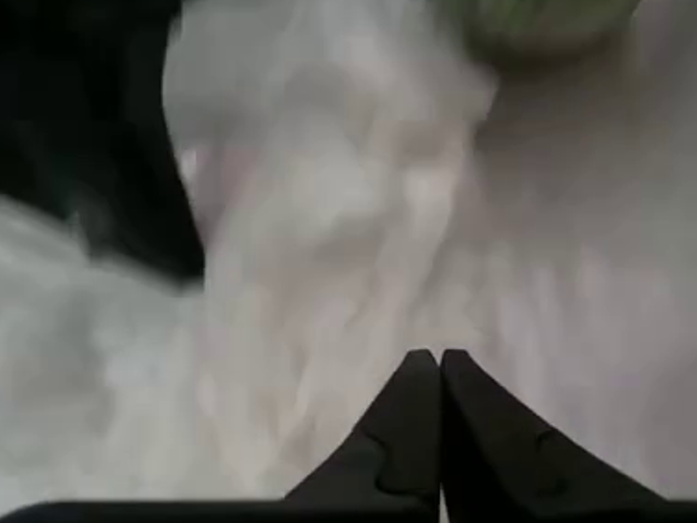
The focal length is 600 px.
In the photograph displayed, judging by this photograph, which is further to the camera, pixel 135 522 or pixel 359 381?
pixel 359 381

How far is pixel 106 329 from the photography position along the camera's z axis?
207 mm

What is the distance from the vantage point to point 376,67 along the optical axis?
24.7 centimetres

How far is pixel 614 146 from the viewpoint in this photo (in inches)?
8.40

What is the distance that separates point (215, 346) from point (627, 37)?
0.199m

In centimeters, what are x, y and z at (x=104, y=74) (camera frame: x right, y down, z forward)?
(-6.7, -5.1, 16.9)

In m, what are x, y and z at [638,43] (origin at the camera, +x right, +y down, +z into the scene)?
(0.116, -0.087, 0.235)

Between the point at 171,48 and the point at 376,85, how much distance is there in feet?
0.339

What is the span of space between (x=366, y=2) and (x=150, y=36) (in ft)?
0.411

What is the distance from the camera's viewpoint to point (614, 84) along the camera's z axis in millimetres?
228

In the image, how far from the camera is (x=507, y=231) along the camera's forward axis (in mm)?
204

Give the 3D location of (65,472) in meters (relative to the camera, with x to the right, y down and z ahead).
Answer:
(-0.087, 0.065, 0.186)

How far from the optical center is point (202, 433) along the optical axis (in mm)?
185

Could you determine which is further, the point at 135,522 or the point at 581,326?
the point at 581,326

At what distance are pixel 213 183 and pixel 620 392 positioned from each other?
0.522 ft

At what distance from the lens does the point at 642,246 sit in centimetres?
19.2

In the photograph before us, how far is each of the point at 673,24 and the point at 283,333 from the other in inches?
7.75

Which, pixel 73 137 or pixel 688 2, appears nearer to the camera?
pixel 73 137

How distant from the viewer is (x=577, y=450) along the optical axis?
0.068 meters

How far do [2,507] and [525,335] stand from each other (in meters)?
0.169

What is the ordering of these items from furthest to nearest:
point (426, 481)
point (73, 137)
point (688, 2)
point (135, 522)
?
1. point (688, 2)
2. point (73, 137)
3. point (426, 481)
4. point (135, 522)

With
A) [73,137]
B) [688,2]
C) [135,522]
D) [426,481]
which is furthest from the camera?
[688,2]

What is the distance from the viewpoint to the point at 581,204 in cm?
20.4
